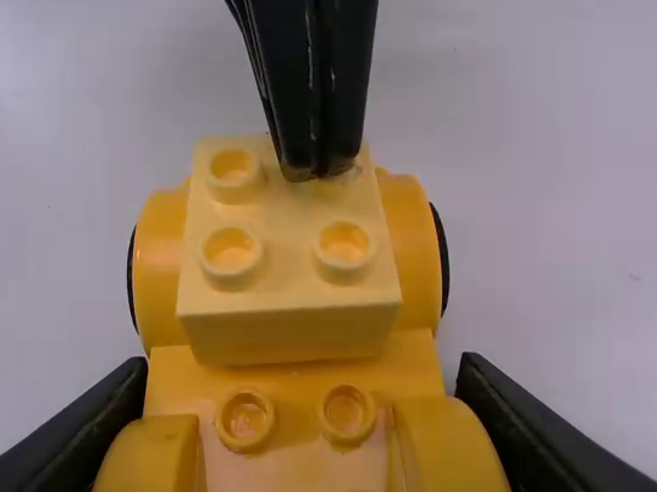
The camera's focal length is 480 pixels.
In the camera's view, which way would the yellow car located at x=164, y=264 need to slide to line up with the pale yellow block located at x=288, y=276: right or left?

right

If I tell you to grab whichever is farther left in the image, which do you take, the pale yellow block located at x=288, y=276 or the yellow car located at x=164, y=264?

the yellow car

